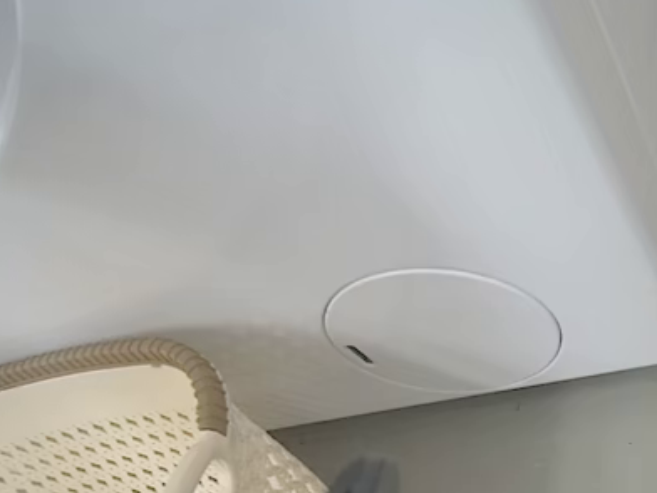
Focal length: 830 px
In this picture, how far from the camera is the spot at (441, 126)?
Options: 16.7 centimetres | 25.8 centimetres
25.8 centimetres
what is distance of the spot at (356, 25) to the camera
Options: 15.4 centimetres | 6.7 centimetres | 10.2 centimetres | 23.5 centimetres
23.5 centimetres
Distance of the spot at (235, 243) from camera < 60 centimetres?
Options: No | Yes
Yes
